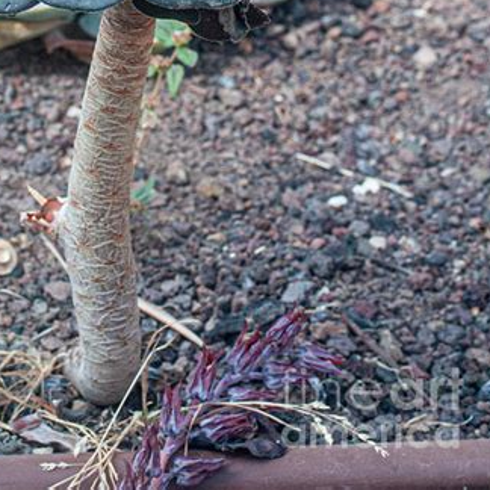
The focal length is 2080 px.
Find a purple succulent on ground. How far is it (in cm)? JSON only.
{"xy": [217, 403], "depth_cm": 81.5}
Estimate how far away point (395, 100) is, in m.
1.119
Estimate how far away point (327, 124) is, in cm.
109.7
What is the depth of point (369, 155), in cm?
107.3
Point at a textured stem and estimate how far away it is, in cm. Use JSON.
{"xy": [106, 209], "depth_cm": 82.4}
